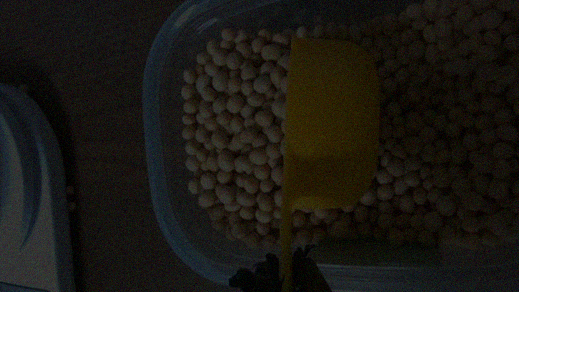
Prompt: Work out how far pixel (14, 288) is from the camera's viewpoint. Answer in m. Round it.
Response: ~0.29 meters

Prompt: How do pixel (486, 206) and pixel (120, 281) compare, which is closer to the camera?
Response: pixel (486, 206)

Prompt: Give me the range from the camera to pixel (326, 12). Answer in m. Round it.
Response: ~0.14 meters

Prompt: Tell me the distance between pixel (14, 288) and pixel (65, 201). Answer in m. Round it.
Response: ~0.09 meters

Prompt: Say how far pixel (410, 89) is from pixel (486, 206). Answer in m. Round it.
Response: ~0.05 meters

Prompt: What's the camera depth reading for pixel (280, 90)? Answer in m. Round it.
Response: ~0.15 meters

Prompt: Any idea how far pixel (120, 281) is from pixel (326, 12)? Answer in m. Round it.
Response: ~0.24 meters

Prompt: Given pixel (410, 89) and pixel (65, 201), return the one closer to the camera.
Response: pixel (410, 89)

